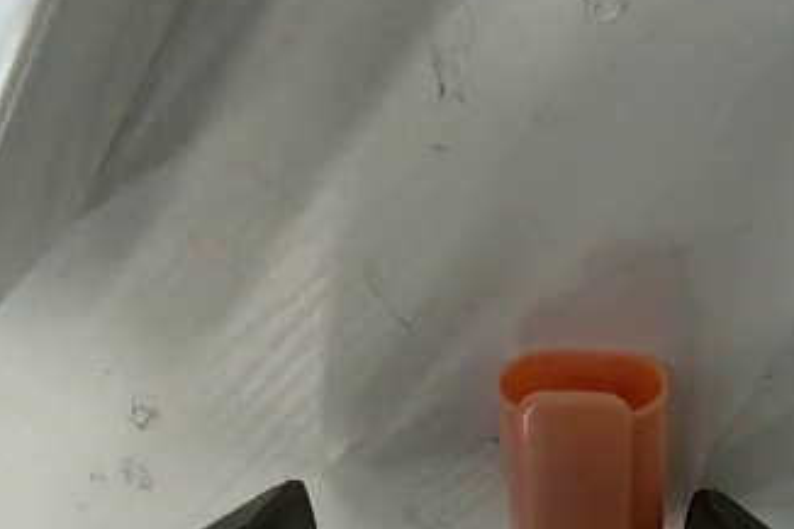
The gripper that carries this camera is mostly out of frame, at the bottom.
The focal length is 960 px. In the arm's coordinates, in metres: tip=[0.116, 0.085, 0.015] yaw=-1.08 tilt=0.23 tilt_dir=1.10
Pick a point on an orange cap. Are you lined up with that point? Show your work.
Orange cap: at (583, 413)
Going straight down, the gripper lands at: (498, 515)
Gap right in the picture ≈ 0.013 m
Gap up in the picture ≈ 0.026 m
Picture right, in the arm's axes = (cos(yaw), sin(yaw)) = (cos(-1.08), sin(-1.08)) = (0.471, -0.882)
Picture up, in the arm's axes = (-sin(yaw), cos(yaw)) = (0.882, 0.471)
Move = gap right × picture right + gap up × picture up = 0.013 × (0.471, -0.882) + 0.026 × (0.882, 0.471) = (0.029, 0.001) m
New position = tip + move = (0.116, 0.085) + (0.029, 0.001) = (0.145, 0.086) m
Distance to move = √(0.029² + 0.001²) = 0.029 m
Lined up (within 0.02 m)? 0.029 ≥ 0.02, so no
